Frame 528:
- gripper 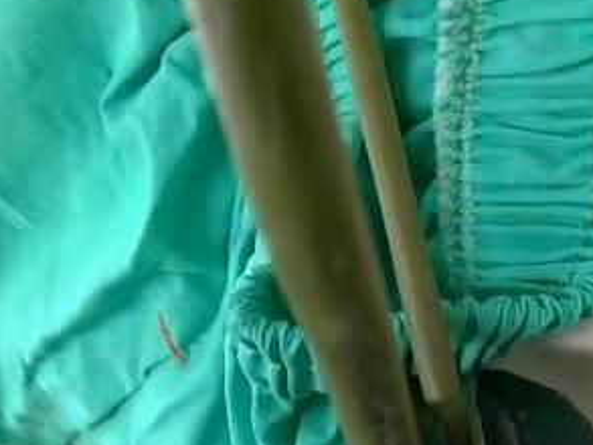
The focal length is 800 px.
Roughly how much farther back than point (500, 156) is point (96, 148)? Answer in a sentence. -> The depth gap between point (500, 156) and the farther point (96, 148) is 4.3 centimeters.
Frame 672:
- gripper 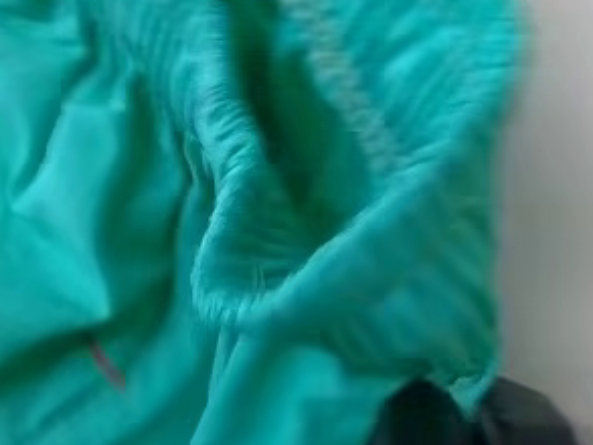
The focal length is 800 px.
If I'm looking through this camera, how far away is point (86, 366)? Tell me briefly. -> Point (86, 366) is at a depth of 11.2 centimeters.
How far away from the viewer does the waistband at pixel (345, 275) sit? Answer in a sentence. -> The estimated depth of the waistband at pixel (345, 275) from the camera is 7.8 centimeters.
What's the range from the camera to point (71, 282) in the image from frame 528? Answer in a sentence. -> From the look of it, point (71, 282) in the image from frame 528 is 14.1 centimeters from the camera.
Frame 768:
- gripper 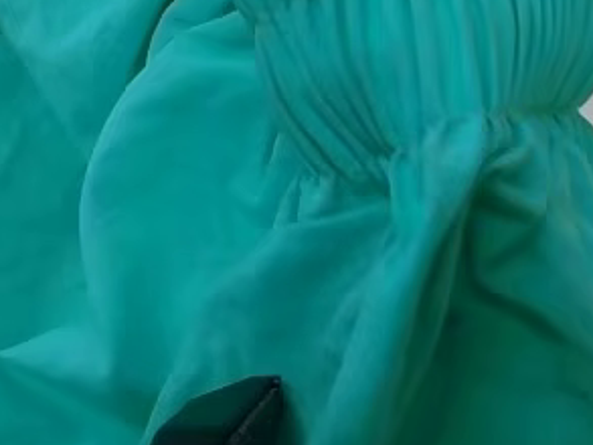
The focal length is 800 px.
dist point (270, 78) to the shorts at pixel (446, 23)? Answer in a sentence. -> distance from point (270, 78) to the shorts at pixel (446, 23) is roughly 2.3 centimeters
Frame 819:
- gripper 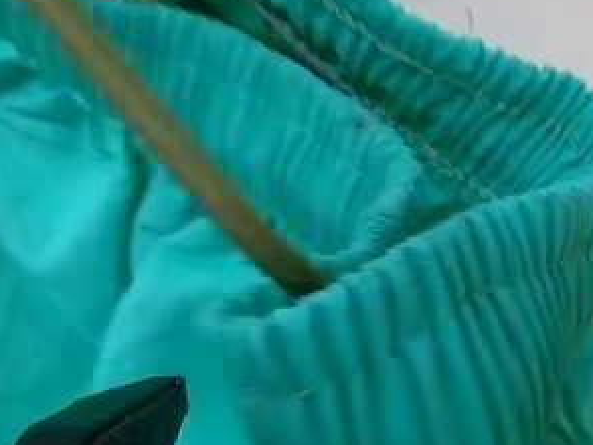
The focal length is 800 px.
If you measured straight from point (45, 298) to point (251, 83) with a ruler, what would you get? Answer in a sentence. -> A straight line from point (45, 298) to point (251, 83) would be 5.3 centimeters long.
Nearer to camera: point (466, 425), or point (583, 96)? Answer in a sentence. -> Weighing point (466, 425) against point (583, 96) for camera distance, the nearer is point (466, 425).
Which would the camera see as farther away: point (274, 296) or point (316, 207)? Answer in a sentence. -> Of point (274, 296) and point (316, 207), the one farther from the camera is point (316, 207).
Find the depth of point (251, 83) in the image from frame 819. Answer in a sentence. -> The camera's distance to point (251, 83) in the image from frame 819 comes out to 13.3 centimeters.
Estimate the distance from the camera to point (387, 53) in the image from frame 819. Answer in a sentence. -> The range from the camera to point (387, 53) in the image from frame 819 is 13.5 centimeters.
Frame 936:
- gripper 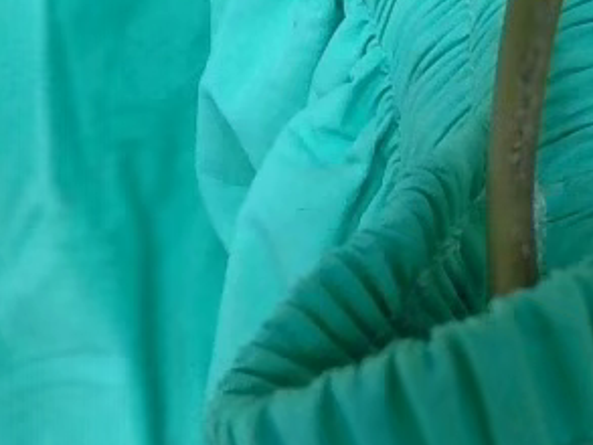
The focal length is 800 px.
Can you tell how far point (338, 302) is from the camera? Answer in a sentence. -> Seen from the camera, point (338, 302) lies at a depth of 6.9 centimeters.
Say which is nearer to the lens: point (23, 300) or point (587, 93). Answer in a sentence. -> Of point (587, 93) and point (23, 300), the one nearer the lens is point (587, 93).
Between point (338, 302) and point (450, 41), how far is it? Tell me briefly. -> The Euclidean distance from point (450, 41) to point (338, 302) measures 4.6 centimeters.
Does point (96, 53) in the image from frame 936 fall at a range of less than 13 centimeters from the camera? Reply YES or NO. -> NO.
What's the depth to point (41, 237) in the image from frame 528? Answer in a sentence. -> Point (41, 237) in the image from frame 528 appears at a camera distance of 14.8 centimeters.
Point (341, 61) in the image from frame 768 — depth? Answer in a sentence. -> The distance from the camera to point (341, 61) in the image from frame 768 is 9.5 centimeters.
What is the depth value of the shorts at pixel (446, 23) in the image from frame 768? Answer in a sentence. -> The distance between the lens and the shorts at pixel (446, 23) in the image from frame 768 is 9.1 centimeters.
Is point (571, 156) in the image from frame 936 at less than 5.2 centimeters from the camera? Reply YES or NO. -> NO.
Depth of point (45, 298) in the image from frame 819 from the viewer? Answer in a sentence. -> The camera depth at point (45, 298) in the image from frame 819 is 14.5 centimeters.
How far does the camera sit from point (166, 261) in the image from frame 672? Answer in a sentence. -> Point (166, 261) in the image from frame 672 has a depth from the camera of 11.4 centimeters.
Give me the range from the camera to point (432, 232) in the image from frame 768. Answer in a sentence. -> From the lens, point (432, 232) in the image from frame 768 is about 8.3 centimeters away.
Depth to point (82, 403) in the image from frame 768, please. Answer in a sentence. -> The distance between the lens and point (82, 403) in the image from frame 768 is 12.4 centimeters.
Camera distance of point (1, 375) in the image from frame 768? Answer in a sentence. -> The range from the camera to point (1, 375) in the image from frame 768 is 12.8 centimeters.
